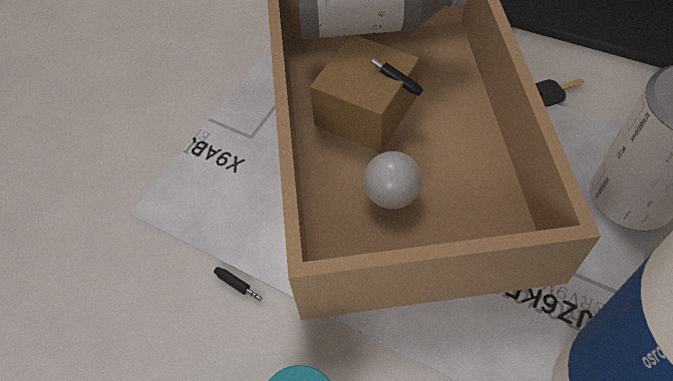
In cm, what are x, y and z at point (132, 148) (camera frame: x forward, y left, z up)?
(51.5, 18.5, 3.8)

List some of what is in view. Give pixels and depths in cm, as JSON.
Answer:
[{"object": "plug", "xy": [397, 76], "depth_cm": 46.4}, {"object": "ball", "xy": [392, 179], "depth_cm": 42.6}]

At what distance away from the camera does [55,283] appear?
1.468ft

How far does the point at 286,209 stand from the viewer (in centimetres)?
38.2

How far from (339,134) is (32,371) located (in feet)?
0.975

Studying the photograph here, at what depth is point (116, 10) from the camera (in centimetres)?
62.1

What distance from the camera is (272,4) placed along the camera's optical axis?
0.496 meters

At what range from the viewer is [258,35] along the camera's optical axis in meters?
0.587

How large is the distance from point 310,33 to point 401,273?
0.730ft

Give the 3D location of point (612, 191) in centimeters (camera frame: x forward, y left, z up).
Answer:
(42.4, -20.8, 0.0)

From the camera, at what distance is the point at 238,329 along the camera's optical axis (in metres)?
0.420

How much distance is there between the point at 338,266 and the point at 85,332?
207 mm

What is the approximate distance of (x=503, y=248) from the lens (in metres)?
0.358

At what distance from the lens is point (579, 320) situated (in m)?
0.407
